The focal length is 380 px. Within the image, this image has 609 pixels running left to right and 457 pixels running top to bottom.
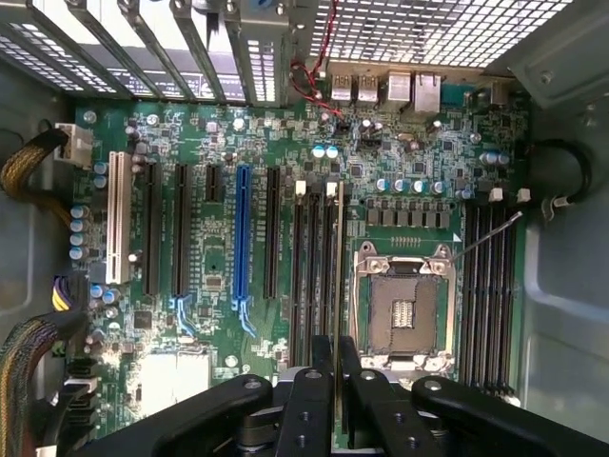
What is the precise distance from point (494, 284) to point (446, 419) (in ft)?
0.669

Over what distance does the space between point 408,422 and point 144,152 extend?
0.779 feet

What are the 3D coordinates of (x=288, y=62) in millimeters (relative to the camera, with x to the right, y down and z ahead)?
(-8, -88, 192)

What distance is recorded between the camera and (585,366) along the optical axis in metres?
0.221

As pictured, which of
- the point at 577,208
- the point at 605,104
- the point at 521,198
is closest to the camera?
the point at 605,104

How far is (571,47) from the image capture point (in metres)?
0.179

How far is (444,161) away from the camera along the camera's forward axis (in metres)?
0.271

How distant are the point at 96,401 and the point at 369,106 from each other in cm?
27.8

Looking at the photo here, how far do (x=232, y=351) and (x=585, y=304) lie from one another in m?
0.228

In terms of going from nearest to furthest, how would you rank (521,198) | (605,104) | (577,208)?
(605,104) → (577,208) → (521,198)

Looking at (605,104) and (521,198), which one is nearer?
(605,104)

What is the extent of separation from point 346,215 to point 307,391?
0.173 metres

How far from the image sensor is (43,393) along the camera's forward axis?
0.791ft

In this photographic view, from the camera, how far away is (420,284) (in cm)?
26.9

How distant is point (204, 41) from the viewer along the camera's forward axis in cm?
17.3

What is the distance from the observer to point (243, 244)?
0.254m

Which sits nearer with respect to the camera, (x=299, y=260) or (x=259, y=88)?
(x=259, y=88)

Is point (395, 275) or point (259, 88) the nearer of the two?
point (259, 88)

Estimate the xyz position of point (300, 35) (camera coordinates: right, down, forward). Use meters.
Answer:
(-0.002, -0.104, 0.197)

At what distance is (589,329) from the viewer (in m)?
0.220

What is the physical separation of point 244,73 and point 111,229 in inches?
5.13

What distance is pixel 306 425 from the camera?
81 millimetres

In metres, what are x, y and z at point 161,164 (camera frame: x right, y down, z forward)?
(-0.098, -0.047, 0.257)
